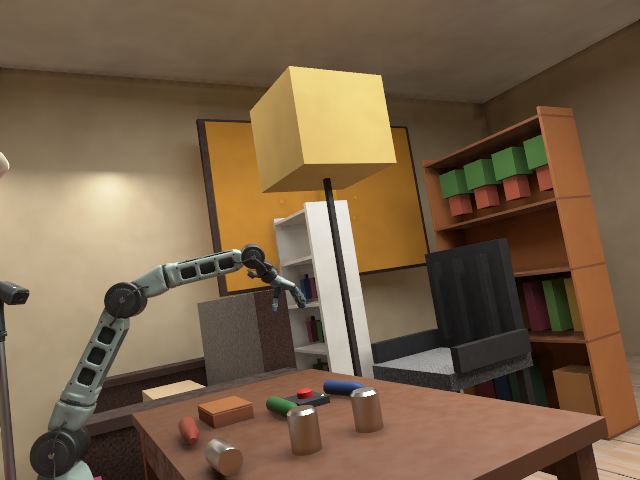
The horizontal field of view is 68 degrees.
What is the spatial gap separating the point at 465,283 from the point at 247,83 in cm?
277.3

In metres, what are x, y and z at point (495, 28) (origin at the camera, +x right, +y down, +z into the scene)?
(1.566, -1.887, 4.227)

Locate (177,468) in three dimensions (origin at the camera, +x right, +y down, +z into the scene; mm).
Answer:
(-339, 544, 1128)

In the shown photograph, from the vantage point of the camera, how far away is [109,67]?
152.04 inches

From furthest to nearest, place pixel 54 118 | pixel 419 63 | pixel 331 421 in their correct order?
pixel 419 63, pixel 54 118, pixel 331 421

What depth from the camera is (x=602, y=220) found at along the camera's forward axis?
4.958 metres

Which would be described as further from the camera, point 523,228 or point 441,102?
point 441,102

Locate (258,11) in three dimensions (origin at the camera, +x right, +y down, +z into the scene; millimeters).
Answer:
(-444, -1651, 3423)

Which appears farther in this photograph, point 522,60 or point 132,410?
point 522,60

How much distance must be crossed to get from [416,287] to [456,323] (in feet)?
5.697

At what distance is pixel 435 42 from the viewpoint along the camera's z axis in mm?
4311

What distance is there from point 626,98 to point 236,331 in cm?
439.2

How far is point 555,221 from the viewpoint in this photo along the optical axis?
3.369 meters

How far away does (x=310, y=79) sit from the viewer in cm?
219.1

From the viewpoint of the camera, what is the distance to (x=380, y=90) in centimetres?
238.2

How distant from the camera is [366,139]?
2289 millimetres

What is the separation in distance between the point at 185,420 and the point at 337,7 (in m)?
3.153

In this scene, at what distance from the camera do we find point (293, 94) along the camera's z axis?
2134mm

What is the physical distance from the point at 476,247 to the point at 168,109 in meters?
2.853

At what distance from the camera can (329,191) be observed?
2432mm

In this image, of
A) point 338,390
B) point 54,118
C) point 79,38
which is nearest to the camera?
point 338,390

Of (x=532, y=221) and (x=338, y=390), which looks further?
(x=532, y=221)

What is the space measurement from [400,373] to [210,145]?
7.550 feet
